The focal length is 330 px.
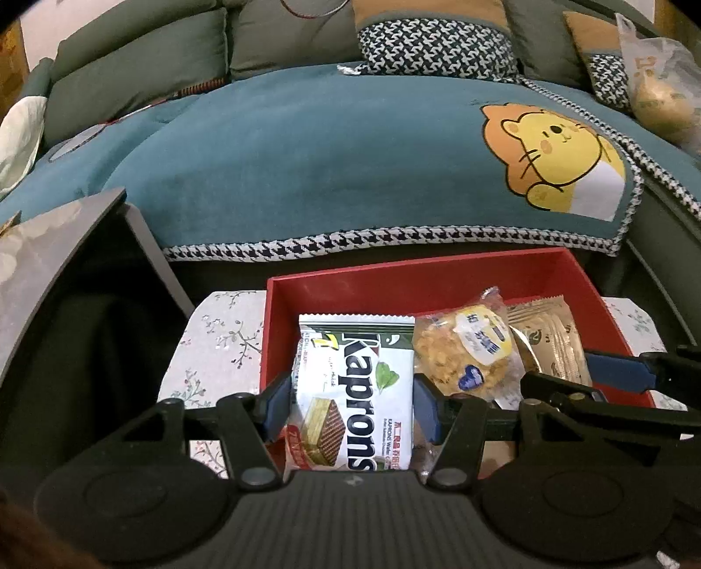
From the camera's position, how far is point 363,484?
2.32 inches

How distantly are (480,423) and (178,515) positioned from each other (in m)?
0.078

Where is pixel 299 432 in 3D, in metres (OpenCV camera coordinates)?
(-0.024, 0.057, 0.136)

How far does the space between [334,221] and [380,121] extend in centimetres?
12.8

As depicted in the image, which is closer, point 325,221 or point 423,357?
point 423,357

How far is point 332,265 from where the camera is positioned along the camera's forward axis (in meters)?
0.395

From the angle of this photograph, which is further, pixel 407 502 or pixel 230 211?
pixel 230 211

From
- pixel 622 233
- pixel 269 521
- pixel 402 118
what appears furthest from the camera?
pixel 622 233

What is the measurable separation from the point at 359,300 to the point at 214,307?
0.175 m

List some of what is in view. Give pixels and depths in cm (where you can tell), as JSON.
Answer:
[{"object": "plastic bag", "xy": [662, 88]}, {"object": "red box", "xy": [438, 272], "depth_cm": 27.8}, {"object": "cartoon lion", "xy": [557, 158], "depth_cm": 31.5}, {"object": "teal cover", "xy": [307, 153], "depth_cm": 32.6}, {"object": "clear-wrapped crumbly cake", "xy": [465, 350]}, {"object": "dark side table", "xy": [53, 245]}]

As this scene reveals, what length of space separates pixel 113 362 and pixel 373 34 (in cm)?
77.0

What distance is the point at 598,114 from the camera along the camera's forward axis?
1.404 feet

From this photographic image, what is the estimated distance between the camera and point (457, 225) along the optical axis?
1.242ft

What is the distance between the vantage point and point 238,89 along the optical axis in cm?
51.7

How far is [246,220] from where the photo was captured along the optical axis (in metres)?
0.359

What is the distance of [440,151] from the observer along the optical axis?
0.324 meters

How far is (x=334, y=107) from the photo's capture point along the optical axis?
342 millimetres

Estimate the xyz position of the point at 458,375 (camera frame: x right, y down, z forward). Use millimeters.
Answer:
(77, 53, 230)
